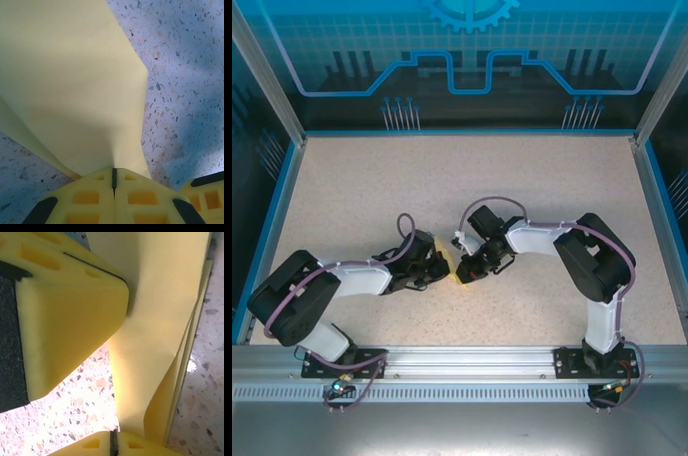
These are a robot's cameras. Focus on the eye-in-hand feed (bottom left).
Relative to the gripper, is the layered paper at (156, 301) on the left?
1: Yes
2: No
2

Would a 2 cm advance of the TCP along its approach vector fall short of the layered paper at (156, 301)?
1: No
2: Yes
1

